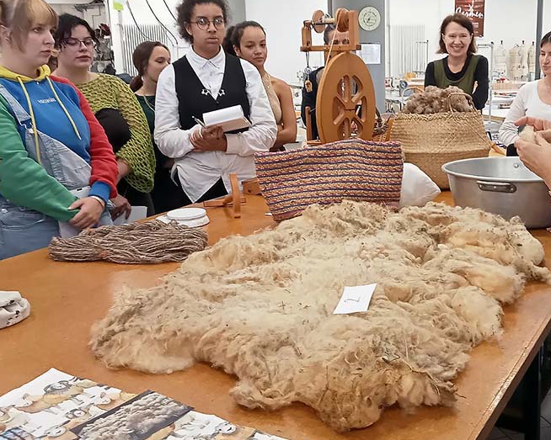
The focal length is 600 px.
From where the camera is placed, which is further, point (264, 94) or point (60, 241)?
point (264, 94)

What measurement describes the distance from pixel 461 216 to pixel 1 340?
1.12 m

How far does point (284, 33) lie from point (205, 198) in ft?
30.2

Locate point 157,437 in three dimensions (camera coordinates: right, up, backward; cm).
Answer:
(-17, -31, -89)

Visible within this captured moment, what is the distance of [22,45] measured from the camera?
1987 millimetres

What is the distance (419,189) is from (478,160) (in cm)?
31

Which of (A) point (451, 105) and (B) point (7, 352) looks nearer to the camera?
(B) point (7, 352)

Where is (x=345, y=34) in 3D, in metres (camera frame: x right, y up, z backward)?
(0.26, 0.69, -2.18)

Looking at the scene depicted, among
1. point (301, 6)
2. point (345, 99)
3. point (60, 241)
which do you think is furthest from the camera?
point (301, 6)

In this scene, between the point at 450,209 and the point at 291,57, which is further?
the point at 291,57

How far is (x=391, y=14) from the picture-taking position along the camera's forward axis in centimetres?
1160

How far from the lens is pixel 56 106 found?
6.85ft

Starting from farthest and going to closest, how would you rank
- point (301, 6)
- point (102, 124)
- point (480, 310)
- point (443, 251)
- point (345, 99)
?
1. point (301, 6)
2. point (102, 124)
3. point (345, 99)
4. point (443, 251)
5. point (480, 310)

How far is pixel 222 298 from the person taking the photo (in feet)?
4.16

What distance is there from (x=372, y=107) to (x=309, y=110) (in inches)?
10.4

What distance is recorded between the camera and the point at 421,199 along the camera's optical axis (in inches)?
76.6

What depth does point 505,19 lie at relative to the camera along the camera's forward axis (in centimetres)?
1204

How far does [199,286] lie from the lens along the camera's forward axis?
1.30 metres

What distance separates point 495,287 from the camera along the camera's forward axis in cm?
125

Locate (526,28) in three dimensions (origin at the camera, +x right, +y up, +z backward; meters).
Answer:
(5.34, 4.08, -12.19)

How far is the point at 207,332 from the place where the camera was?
110 centimetres

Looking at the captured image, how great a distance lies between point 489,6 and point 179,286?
12.5m

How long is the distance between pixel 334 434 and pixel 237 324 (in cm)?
29
